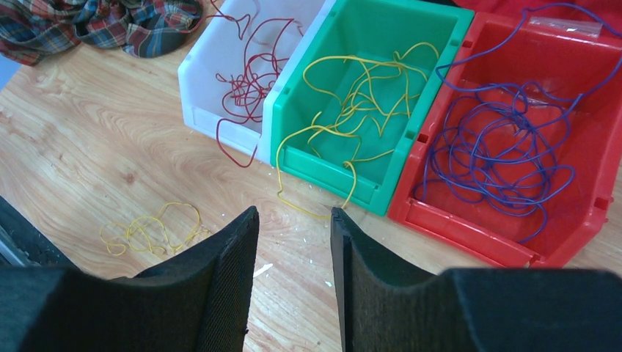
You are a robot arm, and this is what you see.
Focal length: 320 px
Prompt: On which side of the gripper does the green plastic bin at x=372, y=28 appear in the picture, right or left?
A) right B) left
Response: A) right

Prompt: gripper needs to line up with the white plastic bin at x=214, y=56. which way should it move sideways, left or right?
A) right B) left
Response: B) left

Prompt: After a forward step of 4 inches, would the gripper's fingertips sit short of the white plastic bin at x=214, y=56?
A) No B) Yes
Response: B) Yes

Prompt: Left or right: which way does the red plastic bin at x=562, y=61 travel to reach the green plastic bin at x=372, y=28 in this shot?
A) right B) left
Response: B) left

